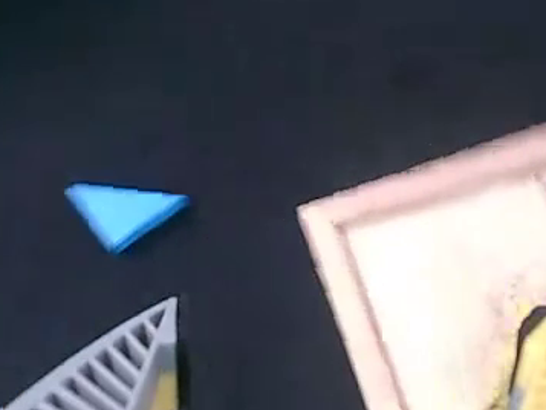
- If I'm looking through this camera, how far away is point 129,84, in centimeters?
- Approximately 30.1 centimeters.
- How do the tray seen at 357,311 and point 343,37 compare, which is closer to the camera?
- The tray seen at 357,311.
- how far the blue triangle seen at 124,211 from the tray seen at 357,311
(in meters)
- Approximately 0.096 meters.
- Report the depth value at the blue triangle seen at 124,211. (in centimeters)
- Approximately 26.9 centimeters.
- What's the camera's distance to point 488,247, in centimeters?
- Approximately 25.8 centimeters.
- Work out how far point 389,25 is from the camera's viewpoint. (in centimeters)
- Approximately 29.9 centimeters.
